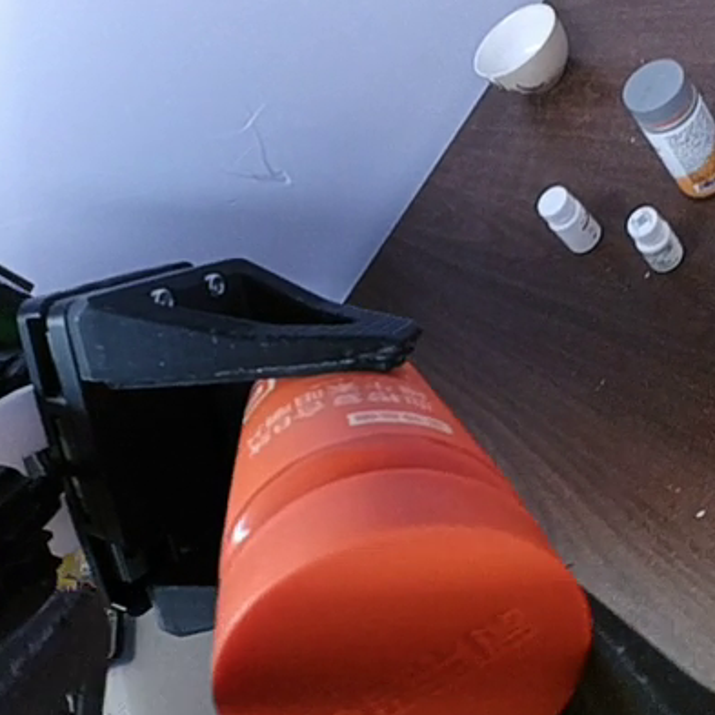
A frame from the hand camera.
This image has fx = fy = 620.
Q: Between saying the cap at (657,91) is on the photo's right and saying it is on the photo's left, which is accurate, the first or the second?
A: the first
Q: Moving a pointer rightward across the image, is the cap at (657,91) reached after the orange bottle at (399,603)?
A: yes
